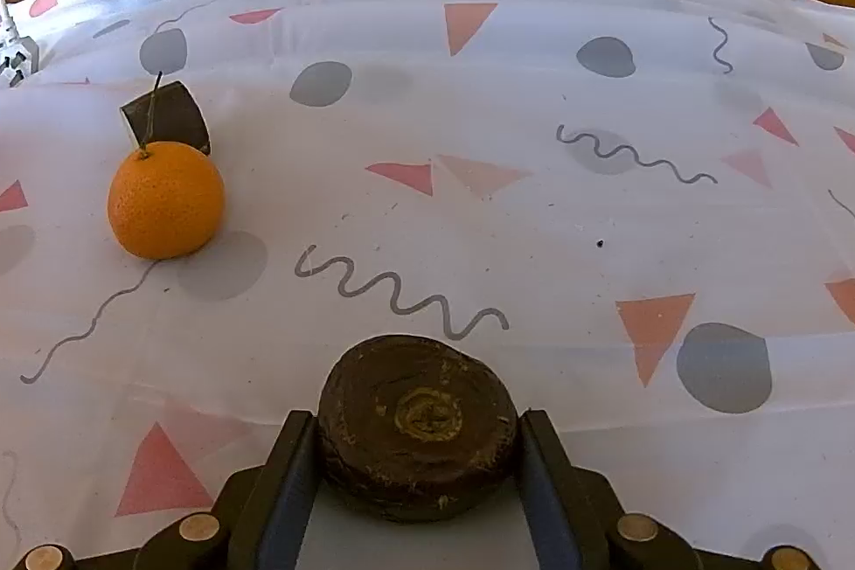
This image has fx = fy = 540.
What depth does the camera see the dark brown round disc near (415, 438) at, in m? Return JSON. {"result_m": 0.104}
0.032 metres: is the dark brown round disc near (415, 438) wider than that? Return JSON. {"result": true}
